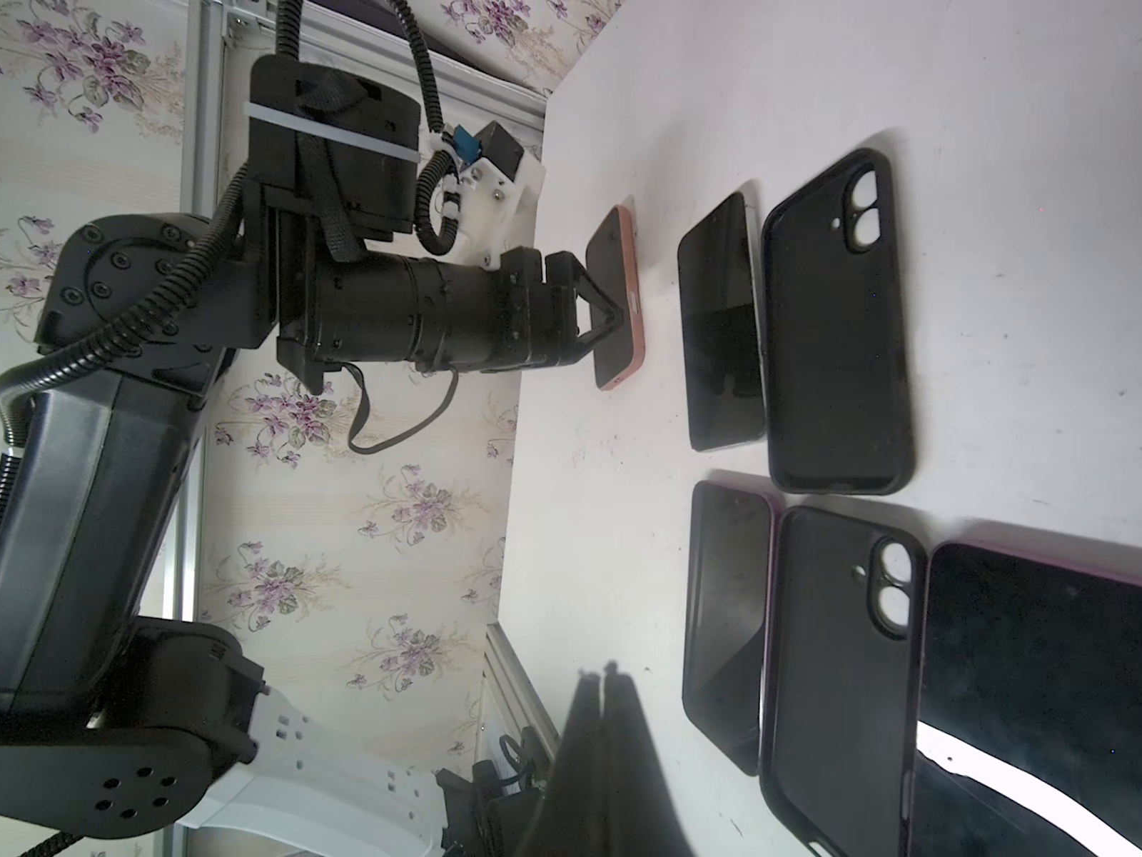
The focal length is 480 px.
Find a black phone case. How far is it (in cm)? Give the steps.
Position in the image: (840, 433)
Edge pixels: (823, 172), (844, 492)
Apparent size = sqrt((844 - 823)**2 + (492 - 172)**2) = 321 px
Actual size ~ 15.4 cm
Depth = focal length * actual size / apparent size = 480 * 15.4 / 321 = 23.0 cm
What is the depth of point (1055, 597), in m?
0.155
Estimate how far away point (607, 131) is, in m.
0.494
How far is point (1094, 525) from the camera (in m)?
0.155
